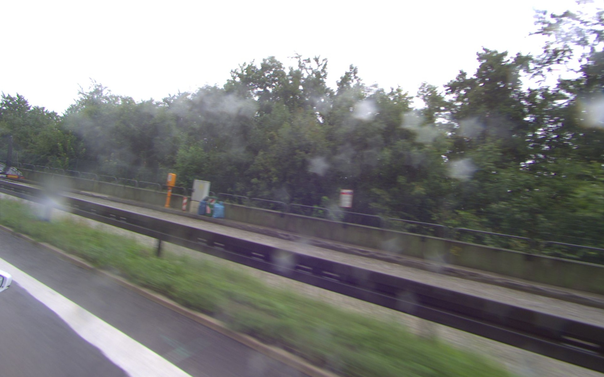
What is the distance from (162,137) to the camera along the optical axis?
29.4 m

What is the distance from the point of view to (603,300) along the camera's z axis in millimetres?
7121

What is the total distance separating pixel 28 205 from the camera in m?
8.18

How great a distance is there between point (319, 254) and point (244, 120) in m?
14.2

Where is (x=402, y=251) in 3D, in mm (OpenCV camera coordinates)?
(3282, 1733, 10294)

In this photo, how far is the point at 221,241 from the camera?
29.5 feet

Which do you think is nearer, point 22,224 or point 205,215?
point 22,224

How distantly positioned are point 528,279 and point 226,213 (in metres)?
11.5

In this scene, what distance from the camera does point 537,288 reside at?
7758 millimetres

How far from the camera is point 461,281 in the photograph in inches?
328

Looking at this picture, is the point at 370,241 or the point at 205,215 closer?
the point at 370,241

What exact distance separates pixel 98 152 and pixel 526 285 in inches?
1282

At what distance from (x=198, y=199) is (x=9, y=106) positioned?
5829 centimetres

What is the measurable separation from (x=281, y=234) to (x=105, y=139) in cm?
2474

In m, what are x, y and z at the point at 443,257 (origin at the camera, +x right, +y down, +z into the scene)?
(4.35, 1.81, 9.63)

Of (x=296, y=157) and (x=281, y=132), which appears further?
(x=281, y=132)

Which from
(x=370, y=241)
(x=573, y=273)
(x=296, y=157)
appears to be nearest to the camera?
(x=573, y=273)

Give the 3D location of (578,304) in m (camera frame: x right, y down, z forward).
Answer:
(6.38, 2.41, 7.21)

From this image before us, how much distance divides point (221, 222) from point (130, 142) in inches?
738

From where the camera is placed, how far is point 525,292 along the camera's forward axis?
310 inches

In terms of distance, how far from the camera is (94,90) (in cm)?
4283

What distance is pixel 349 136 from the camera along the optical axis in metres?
16.4

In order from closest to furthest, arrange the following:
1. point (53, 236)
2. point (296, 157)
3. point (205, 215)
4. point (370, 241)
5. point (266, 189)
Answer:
point (53, 236)
point (370, 241)
point (205, 215)
point (296, 157)
point (266, 189)
